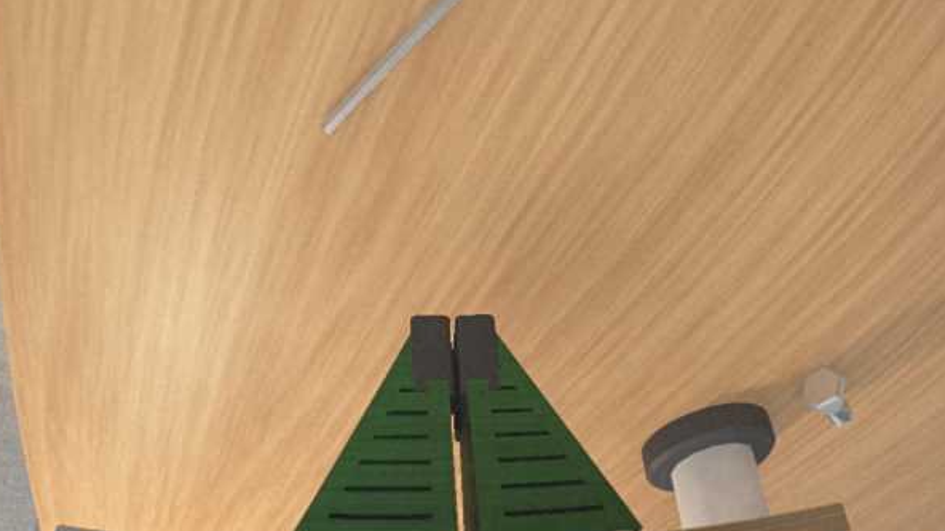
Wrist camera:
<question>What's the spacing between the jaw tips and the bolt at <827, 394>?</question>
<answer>about 34.4 cm</answer>
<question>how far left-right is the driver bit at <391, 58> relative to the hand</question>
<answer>left: 1.1 cm</answer>
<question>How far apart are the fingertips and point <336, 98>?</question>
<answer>about 13.4 cm</answer>
